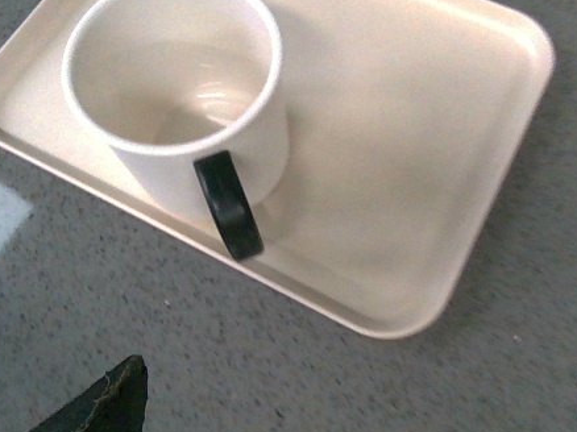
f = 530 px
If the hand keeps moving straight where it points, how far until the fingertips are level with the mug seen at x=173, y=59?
20.7cm.

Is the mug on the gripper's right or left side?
Left.

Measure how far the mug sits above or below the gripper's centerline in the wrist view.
Up 2.3cm.

